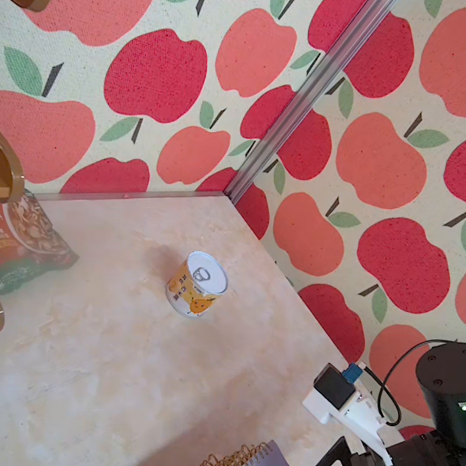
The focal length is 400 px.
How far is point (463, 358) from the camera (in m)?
0.314
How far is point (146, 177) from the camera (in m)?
0.747
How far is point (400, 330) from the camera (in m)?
0.799
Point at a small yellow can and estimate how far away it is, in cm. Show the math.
Location: (196, 284)
Endpoints: (173, 306), (218, 262)
Apparent size = √((218 - 173)² + (306 - 262)²) = 63 px
Real size ≈ 9.1 cm
Depth = focal length · real size / apparent size = 400 · 9.1 / 63 = 57.8 cm
